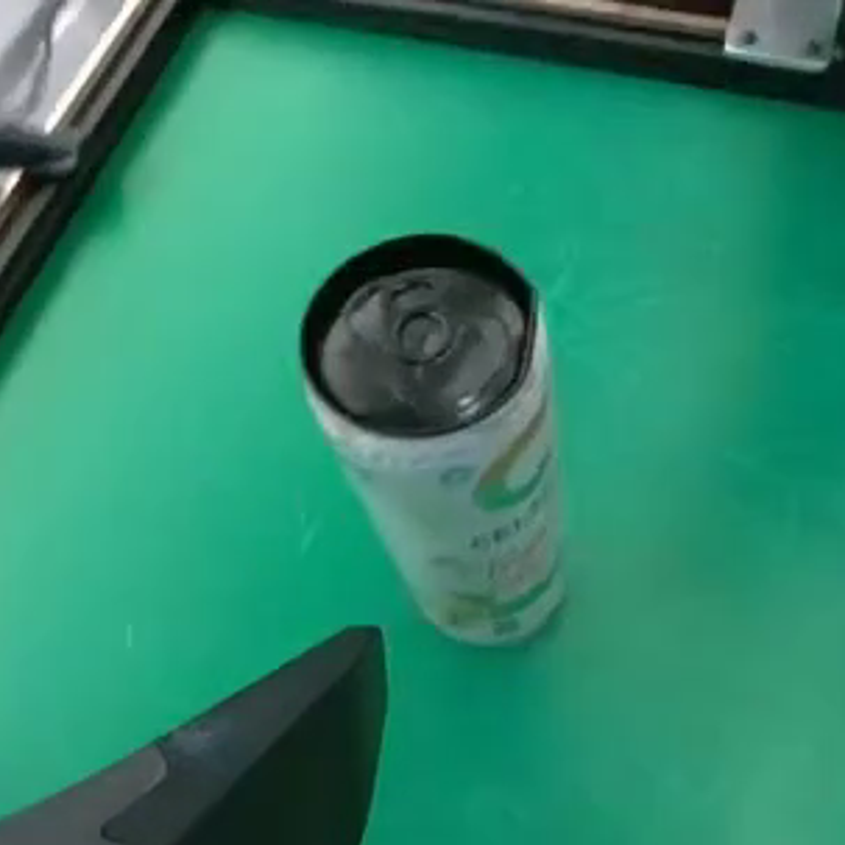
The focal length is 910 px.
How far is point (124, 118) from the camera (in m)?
0.44
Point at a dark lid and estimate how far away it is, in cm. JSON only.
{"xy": [419, 319], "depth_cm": 20.5}
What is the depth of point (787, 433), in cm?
36.9
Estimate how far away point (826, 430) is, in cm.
36.9
